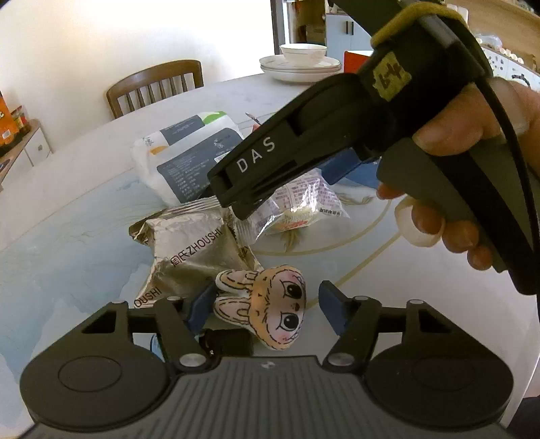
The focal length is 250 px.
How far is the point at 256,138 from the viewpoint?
4.23 inches

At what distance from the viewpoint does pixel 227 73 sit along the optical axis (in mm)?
1163

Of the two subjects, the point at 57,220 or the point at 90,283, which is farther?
the point at 57,220

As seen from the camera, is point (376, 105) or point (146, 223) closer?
point (376, 105)

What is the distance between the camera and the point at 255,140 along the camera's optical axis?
0.356ft

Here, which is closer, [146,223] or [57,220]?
[146,223]

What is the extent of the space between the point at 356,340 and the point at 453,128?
0.260 feet

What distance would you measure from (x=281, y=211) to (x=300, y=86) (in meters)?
0.449

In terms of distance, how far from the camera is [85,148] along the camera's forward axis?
40.7 centimetres

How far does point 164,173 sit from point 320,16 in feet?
9.720

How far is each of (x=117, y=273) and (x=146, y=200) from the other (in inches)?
3.89

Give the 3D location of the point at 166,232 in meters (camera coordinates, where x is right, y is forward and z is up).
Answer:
(-0.071, 0.169, -0.005)

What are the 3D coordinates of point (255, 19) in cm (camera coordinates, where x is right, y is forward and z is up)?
(-6.1, 101.9, 109.6)

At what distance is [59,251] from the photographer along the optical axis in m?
0.220

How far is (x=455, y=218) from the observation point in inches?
3.58

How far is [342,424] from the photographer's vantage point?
37mm

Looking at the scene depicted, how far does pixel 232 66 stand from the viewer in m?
1.150
